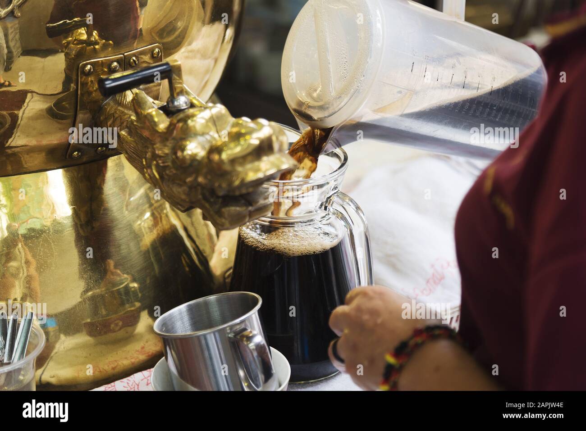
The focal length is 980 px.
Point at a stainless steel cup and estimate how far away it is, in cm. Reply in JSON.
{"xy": [218, 344], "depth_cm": 74.8}
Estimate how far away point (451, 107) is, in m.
0.916
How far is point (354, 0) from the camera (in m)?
0.847
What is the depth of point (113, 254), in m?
0.917
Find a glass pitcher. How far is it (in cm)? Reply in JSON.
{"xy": [304, 263], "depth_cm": 86.1}
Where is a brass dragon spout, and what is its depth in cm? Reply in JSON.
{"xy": [195, 149], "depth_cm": 70.6}
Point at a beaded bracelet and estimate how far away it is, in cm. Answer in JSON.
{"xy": [409, 351], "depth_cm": 69.2}
